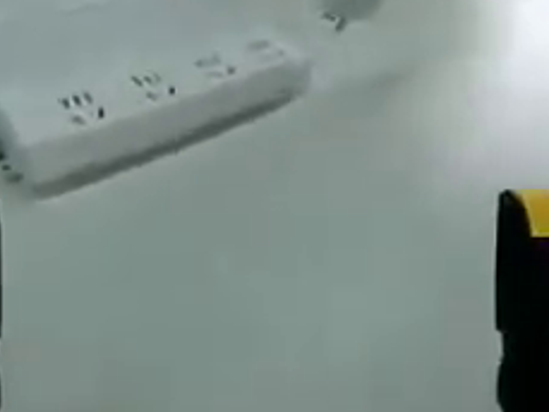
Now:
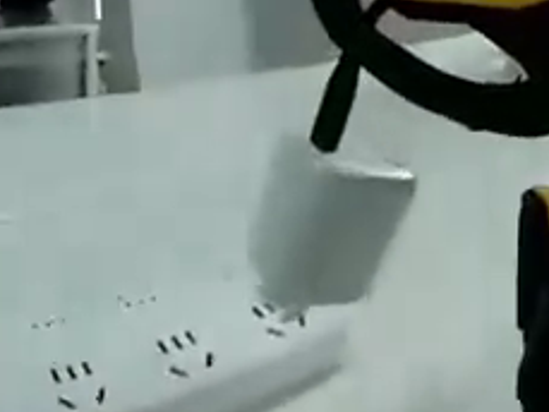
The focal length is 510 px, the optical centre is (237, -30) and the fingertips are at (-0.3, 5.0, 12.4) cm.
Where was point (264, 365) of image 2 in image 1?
[227, 88]
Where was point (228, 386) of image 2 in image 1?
[203, 101]
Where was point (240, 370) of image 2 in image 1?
[209, 91]
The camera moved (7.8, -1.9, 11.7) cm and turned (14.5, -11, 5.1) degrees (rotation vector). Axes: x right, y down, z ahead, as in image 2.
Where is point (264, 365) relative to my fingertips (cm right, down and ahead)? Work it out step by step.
In image 1: (227, 88)
Lens distortion: too large to triangulate
Depth ~ 15.7 cm
Right of the camera ~ 1.1 cm
Down from the camera ~ 15.6 cm
Offset = (right, down, depth) - fingertips = (1.1, 15.6, 15.7) - (-0.3, 5.0, 12.4) = (1.4, 10.6, 3.3) cm
Would the fingertips close on that exact spot? no
